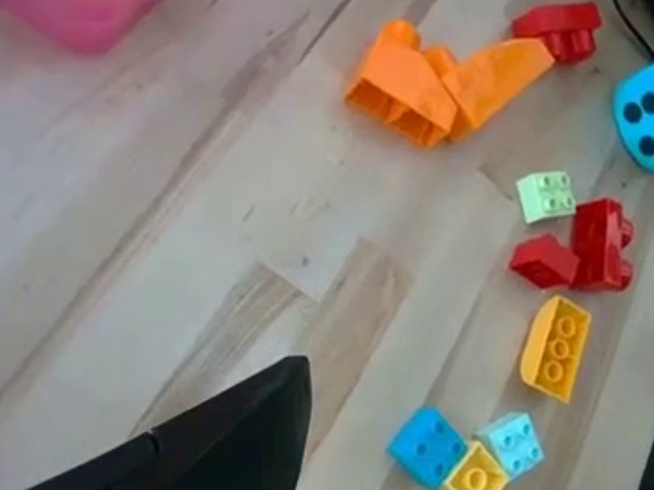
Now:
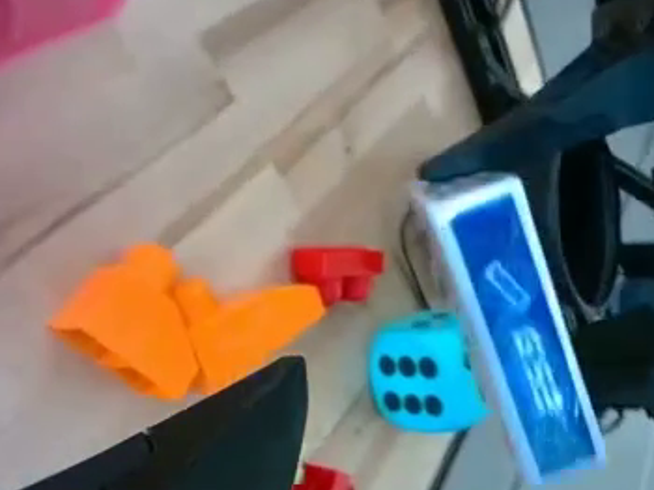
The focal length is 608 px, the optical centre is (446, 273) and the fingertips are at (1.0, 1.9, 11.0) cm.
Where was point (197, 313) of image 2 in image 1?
[445, 65]
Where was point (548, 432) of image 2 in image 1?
out of view
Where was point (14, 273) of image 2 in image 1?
[310, 60]
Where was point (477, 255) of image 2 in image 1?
out of view
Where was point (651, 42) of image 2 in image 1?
out of view
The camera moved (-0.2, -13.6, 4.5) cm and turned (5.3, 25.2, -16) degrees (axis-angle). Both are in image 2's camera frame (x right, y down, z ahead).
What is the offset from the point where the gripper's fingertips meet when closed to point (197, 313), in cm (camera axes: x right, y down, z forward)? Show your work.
In image 1: (445, 65)
Lens distortion: small
With the camera's turn undone = (445, 65) rotated by (-5.3, -25.2, 16) degrees = (223, 81)
Shift in y = 81 - 313 = -232 px
Pixels from centre = 81 - 273 = -192 px
Depth = (focal length · move down - pixels from centre · move ahead) / shift = (608 · (-13.6) - (-192) · 4.5) / (-232) = (-8268.8 - (-864)) / (-232) = -7404.8 / (-232) = 31.9 cm
Right of the camera = (x - centre x) · depth / focal length = (197 - 446) · 31.9 / 608 = -13.1 cm
Down from the camera = (y - centre y) · depth / focal length = (313 - 273) · 31.9 / 608 = 2.1 cm
From the fingertips = (right, down, depth) - fingertips = (-13.1, 2.1, 31.9) - (1.0, 1.9, 11.0) = (-14.1, 0.2, 20.9) cm
Between the fingers? no
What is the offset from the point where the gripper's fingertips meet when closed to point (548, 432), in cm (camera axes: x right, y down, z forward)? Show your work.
In image 1: out of view, so can't triangulate
Depth by eye ≈ 13.0 cm
Right of the camera = (x - centre x) · depth / focal length = (548 - 446) · 13.0 / 608 = 2.2 cm
Down from the camera = (y - centre y) · depth / focal length = (432 - 273) · 13.0 / 608 = 3.4 cm
From the fingertips = (right, down, depth) - fingertips = (2.2, 3.4, 13.0) - (1.0, 1.9, 11.0) = (1.2, 1.5, 2.0) cm
Between the fingers? no
